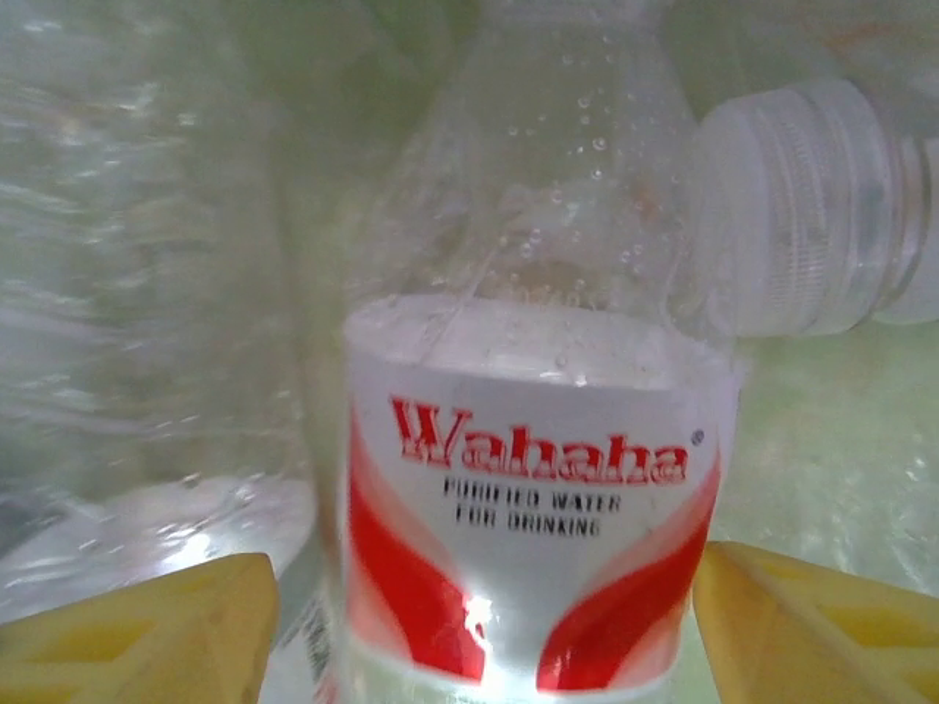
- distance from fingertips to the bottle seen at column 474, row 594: 0.013 m
